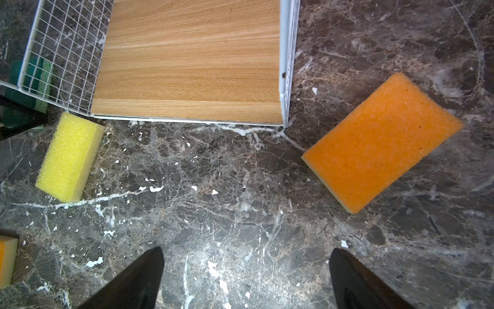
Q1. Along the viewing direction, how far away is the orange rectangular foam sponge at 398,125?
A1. 16.0 cm

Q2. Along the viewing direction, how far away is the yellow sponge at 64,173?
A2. 25.4 cm

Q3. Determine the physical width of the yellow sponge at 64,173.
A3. 7.1 cm

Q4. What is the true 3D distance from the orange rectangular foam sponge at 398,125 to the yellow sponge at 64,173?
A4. 42.0 cm

